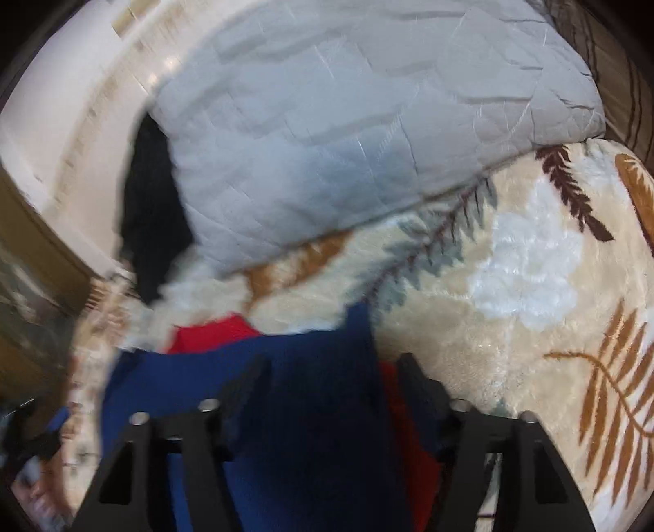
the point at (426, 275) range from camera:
17.5 cm
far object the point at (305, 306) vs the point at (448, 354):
the point at (305, 306)
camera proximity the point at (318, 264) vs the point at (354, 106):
the point at (354, 106)
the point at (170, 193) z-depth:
33.6 cm
